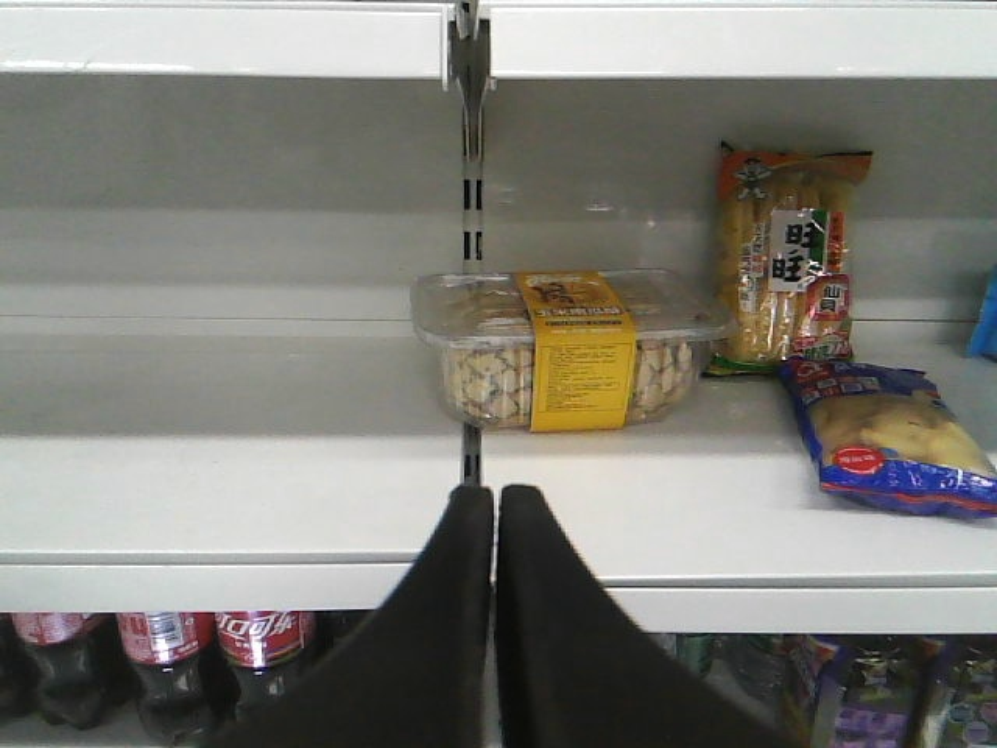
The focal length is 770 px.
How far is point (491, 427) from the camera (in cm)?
59.4
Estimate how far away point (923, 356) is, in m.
0.723
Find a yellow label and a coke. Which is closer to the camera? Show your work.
Yellow label: at (583, 328), depth: about 54.7 cm
Coke: at (189, 692), depth: about 66.3 cm
Comparison: 54.7 < 66.3
Closer to the camera: yellow label
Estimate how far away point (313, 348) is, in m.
0.744
